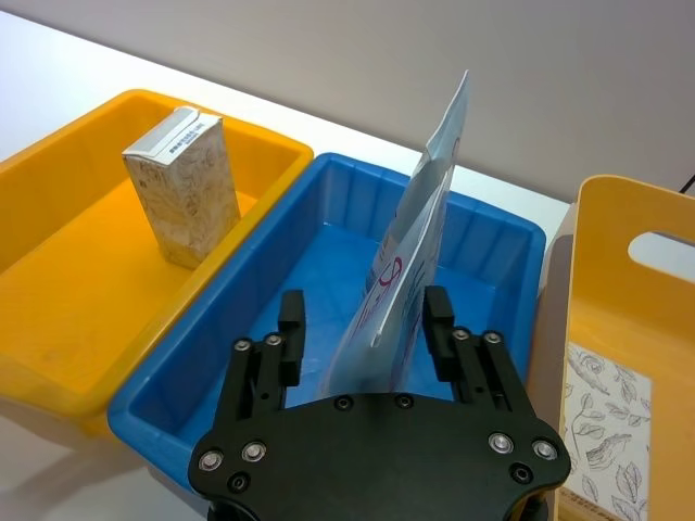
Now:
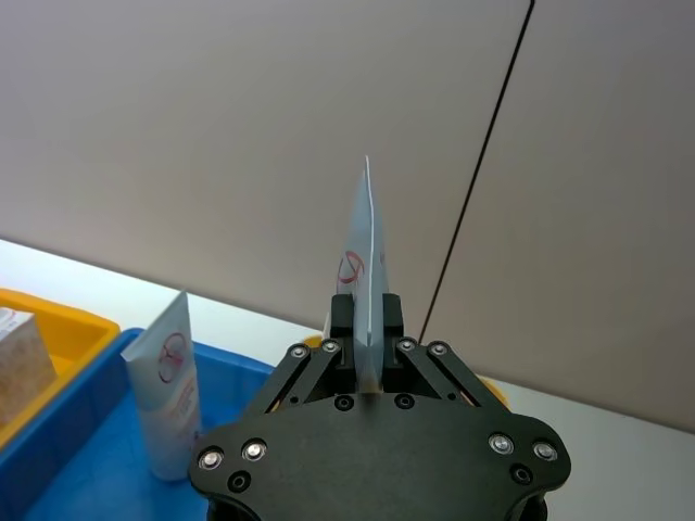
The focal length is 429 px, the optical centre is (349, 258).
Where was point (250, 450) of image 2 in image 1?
on the gripper
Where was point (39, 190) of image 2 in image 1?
out of view
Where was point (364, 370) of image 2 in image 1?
moved
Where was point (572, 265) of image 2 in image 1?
out of view
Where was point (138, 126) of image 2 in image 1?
out of view
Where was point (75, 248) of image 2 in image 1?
[222, 70]
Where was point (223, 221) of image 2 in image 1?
[425, 23]
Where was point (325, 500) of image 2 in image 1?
on the gripper
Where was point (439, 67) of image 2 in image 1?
out of view
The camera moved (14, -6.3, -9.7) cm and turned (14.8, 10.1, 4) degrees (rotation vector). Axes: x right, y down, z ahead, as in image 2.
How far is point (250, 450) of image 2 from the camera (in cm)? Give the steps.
Same point in image 1: it moves with the camera, so can't triangulate
Depth ≈ 10.7 cm
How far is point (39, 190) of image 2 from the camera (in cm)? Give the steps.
Same point in image 1: out of view, so can't triangulate
Depth ≈ 56.6 cm
